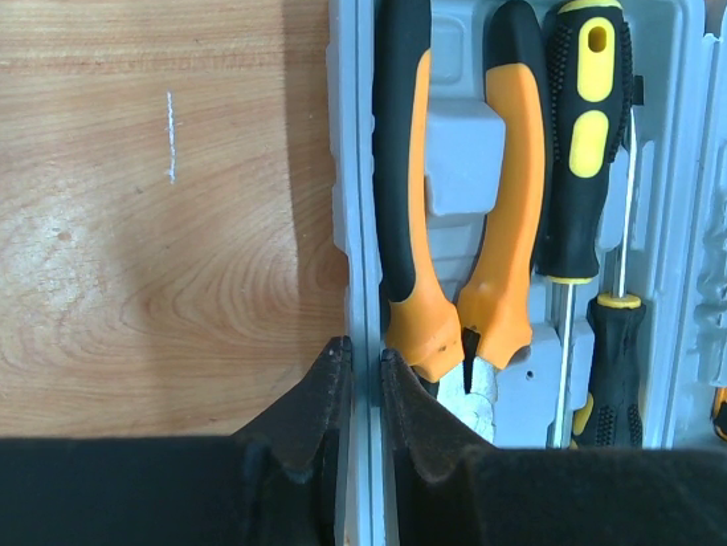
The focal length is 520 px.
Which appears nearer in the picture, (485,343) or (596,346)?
(485,343)

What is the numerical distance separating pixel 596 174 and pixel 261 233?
3.96 inches

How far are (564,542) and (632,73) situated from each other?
0.584ft

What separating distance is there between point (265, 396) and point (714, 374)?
0.184 metres

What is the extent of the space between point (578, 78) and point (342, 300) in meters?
0.094

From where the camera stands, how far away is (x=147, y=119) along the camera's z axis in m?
0.133

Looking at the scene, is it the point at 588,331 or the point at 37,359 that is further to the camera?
the point at 588,331

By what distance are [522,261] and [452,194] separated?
1.18 inches

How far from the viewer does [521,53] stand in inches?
5.67

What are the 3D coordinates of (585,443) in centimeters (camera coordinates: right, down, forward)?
(8.1, 6.2, 18.4)

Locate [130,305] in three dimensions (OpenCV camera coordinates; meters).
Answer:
(-0.063, 0.009, 0.140)

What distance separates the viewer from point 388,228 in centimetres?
13.8

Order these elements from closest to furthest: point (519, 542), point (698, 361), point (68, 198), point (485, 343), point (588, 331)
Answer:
1. point (519, 542)
2. point (68, 198)
3. point (485, 343)
4. point (588, 331)
5. point (698, 361)

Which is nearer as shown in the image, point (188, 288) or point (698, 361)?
point (188, 288)

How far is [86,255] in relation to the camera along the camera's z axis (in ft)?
0.438

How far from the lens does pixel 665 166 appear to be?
0.555 feet

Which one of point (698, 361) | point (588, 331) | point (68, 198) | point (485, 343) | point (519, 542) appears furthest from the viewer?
point (698, 361)

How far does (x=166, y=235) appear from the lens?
0.458 ft

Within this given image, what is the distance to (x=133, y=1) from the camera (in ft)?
0.416

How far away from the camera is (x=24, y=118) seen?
0.123 meters

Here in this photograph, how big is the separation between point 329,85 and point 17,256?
0.089 metres

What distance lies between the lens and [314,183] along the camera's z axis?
5.97 inches

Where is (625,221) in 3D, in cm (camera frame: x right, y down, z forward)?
(8.9, -1.7, 17.4)
